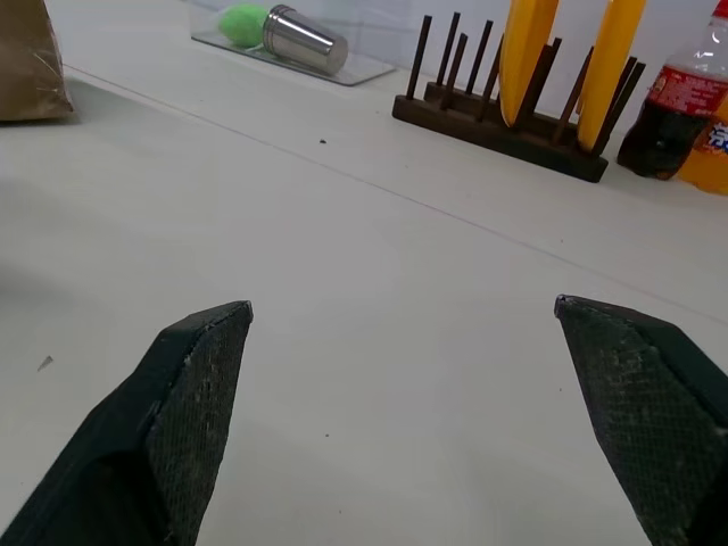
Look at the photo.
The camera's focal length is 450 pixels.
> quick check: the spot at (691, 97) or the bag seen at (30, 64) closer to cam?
the bag seen at (30, 64)
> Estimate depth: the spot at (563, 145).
41.8 cm
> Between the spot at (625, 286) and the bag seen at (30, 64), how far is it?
40.1 cm
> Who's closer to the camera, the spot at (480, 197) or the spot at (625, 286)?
the spot at (625, 286)
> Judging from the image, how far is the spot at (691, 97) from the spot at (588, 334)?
44.0 cm
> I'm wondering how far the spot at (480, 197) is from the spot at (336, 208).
12.0 cm
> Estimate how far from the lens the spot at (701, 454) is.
6.1 cm
